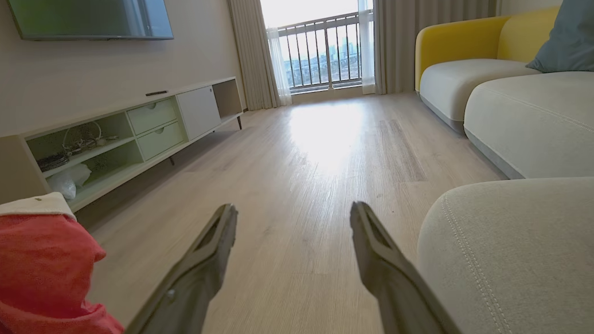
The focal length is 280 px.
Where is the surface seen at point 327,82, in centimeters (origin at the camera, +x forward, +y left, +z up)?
(370.7, -39.1, 109.1)

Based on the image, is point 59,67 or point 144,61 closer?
point 59,67

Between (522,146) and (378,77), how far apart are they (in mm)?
2668

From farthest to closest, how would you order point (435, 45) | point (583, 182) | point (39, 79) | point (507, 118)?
point (435, 45), point (39, 79), point (507, 118), point (583, 182)

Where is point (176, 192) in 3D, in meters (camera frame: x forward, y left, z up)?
(1.567, 0.666, -0.145)

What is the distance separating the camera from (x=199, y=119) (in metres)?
2.018

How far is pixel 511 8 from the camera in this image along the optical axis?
8.803ft

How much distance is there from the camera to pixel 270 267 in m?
0.897

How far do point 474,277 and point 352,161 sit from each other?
4.217 ft

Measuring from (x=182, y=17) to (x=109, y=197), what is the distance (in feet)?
5.643

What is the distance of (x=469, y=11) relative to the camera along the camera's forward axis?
304.5 cm

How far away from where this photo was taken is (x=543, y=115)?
87.8cm

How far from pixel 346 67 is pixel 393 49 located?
59.2 cm

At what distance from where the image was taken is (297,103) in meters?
3.620

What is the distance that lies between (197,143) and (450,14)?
299.8 centimetres

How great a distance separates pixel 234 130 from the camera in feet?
9.173

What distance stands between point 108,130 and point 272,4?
276.4 centimetres

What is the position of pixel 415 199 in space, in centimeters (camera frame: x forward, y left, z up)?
(113.6, -47.0, -13.0)

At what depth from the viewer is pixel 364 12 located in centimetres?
331.7

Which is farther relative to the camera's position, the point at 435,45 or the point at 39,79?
the point at 435,45

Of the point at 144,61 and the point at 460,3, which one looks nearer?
the point at 144,61

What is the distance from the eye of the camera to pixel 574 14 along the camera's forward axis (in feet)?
4.249

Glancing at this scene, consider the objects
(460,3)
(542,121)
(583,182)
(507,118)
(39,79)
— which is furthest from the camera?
(460,3)
